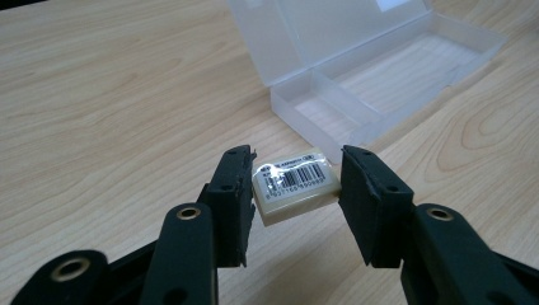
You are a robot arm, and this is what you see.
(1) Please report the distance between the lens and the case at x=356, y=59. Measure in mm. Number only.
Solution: 244
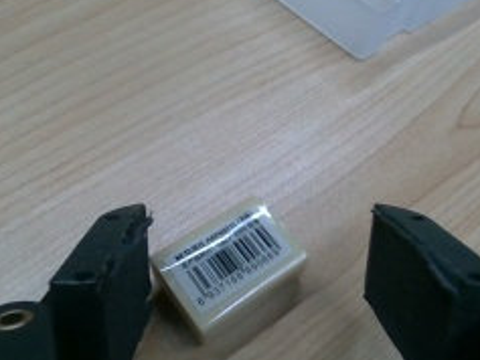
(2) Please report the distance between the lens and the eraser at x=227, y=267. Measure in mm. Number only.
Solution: 103
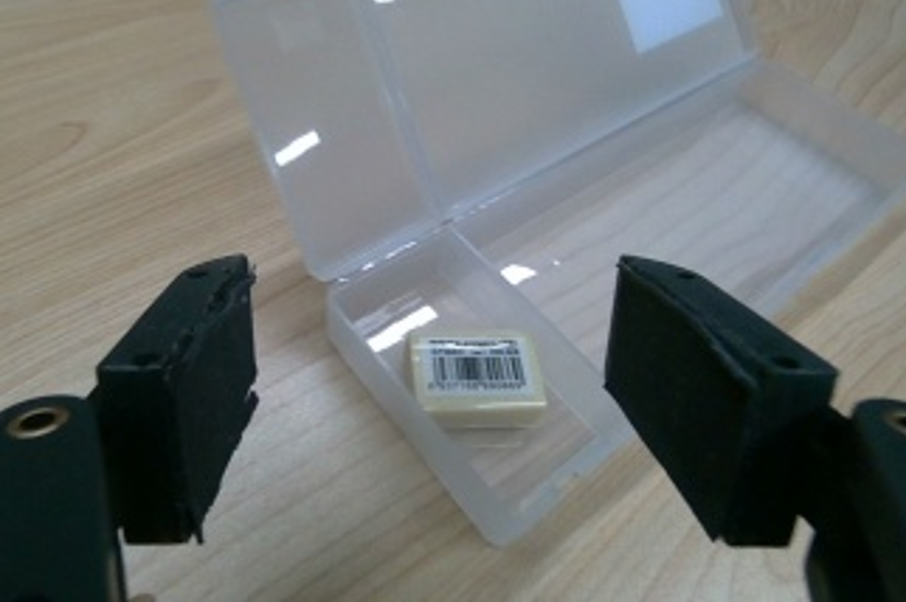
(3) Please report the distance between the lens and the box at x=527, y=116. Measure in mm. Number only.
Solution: 187
